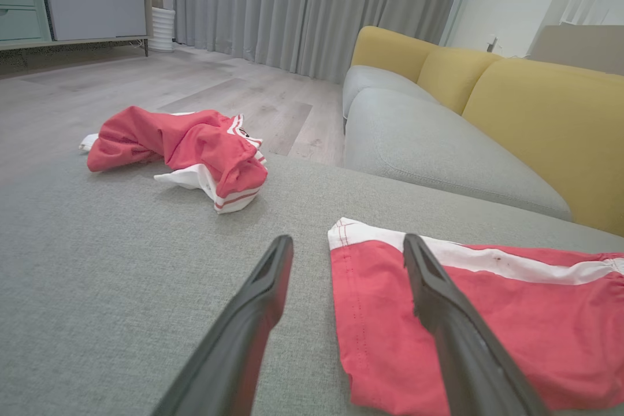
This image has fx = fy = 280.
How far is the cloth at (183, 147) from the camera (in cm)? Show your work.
True size ≈ 18.3 cm
Edges: (105, 122), (266, 175)
Apparent size = √((266 - 105)² + (175 - 122)²) = 169 px
Distance from the camera = focal length · true size / apparent size = 280 · 18.3 / 169 = 30.3 cm
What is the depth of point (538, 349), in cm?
21.1
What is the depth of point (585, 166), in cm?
75.3
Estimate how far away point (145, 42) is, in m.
2.31
